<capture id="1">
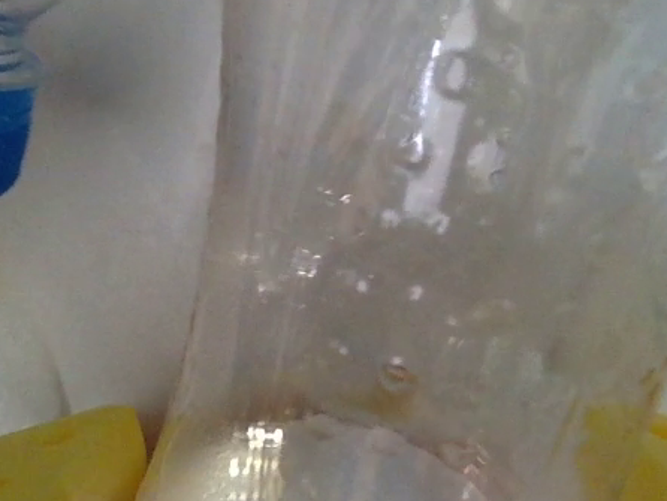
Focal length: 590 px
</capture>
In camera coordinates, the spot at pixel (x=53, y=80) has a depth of 10.1 cm.
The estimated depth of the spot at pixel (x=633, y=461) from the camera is 7.8 cm.
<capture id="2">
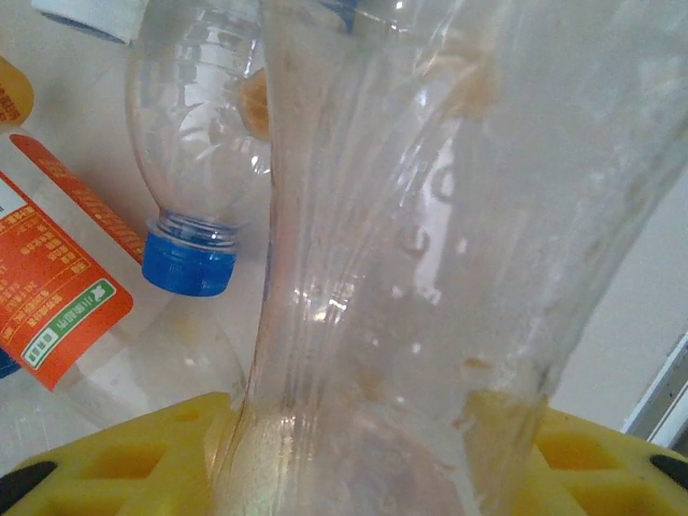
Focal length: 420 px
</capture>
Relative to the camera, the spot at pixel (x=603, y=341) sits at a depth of 15.5 cm.
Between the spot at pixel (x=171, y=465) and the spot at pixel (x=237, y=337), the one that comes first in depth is the spot at pixel (x=171, y=465).
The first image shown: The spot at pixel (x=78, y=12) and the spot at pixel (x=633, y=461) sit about 10.8 cm from each other.
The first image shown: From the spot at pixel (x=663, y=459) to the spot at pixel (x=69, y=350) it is 10.7 cm.
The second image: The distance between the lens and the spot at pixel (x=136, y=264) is 14.5 cm.
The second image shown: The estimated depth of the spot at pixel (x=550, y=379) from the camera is 16.3 cm.
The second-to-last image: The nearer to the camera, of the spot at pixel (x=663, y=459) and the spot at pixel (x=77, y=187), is the spot at pixel (x=663, y=459).
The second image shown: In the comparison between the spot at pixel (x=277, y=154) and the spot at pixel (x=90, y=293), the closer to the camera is the spot at pixel (x=90, y=293).
